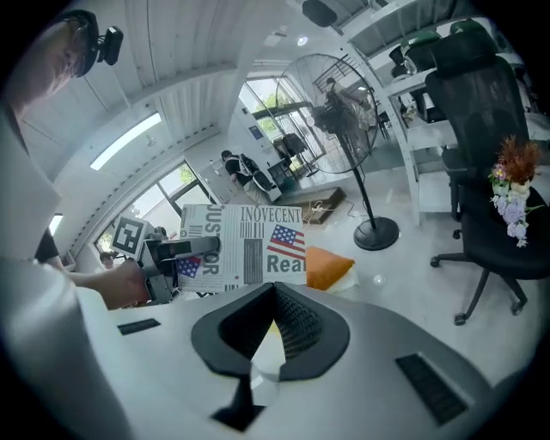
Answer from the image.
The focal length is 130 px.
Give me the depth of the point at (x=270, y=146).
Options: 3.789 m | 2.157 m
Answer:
3.789 m
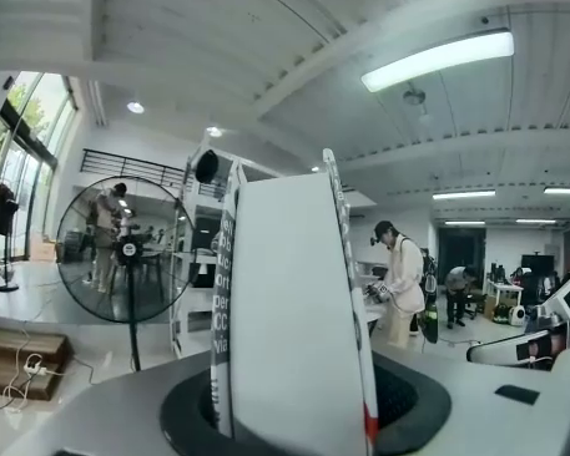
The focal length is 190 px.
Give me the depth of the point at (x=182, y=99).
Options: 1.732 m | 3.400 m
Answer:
1.732 m
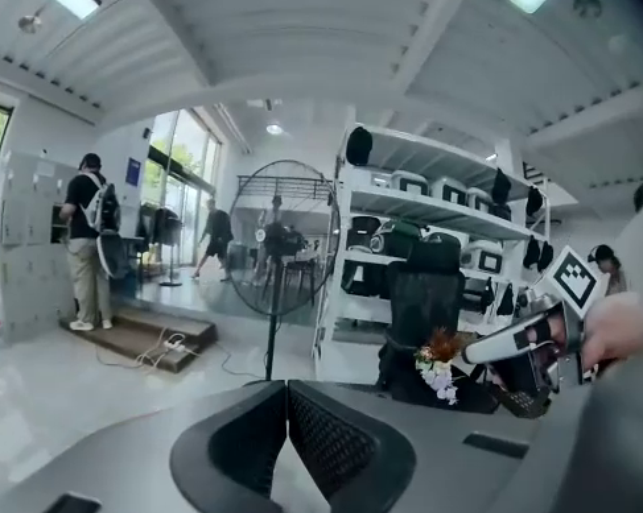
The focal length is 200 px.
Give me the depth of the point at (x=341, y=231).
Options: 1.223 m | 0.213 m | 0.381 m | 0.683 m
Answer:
1.223 m
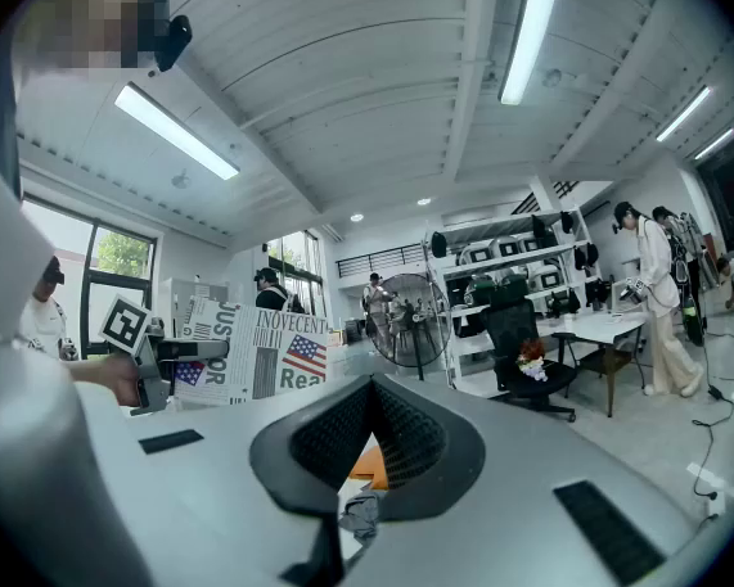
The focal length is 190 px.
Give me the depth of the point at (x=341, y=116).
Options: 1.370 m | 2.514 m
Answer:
1.370 m
